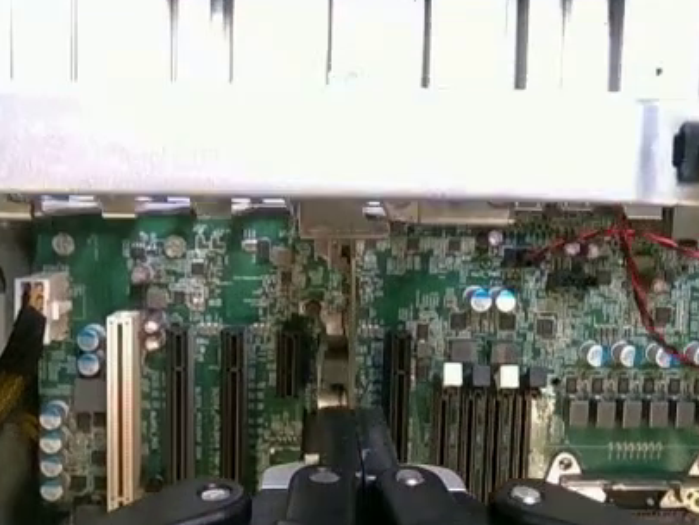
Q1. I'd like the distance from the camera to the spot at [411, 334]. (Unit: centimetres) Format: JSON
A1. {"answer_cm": 25.8}

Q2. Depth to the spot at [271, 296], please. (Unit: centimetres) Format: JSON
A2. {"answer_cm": 25.6}

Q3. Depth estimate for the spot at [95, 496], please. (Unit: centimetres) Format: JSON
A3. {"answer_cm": 25.3}

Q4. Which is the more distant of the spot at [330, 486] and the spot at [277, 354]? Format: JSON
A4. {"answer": "spot at [277, 354]"}

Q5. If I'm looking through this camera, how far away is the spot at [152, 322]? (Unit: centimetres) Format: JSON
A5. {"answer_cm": 24.1}

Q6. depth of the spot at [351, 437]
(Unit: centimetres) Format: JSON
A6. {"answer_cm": 13.7}

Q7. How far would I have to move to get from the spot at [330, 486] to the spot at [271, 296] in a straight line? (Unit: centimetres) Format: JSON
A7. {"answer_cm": 14.8}

